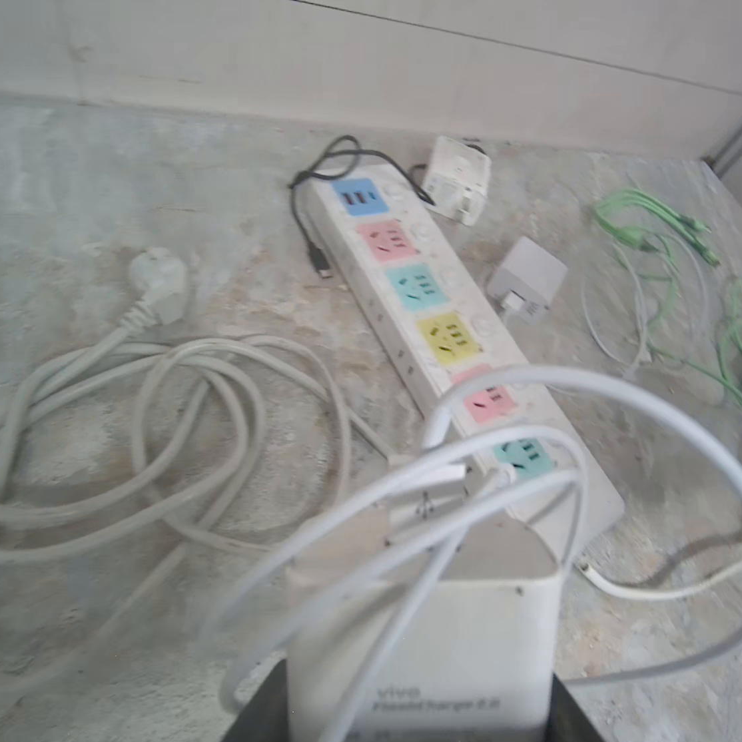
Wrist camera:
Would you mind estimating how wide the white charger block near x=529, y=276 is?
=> 0.049 m
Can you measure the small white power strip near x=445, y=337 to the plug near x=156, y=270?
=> 0.175 m
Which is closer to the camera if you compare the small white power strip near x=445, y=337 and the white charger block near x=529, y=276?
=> the small white power strip
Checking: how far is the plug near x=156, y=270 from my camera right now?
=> 0.255 m
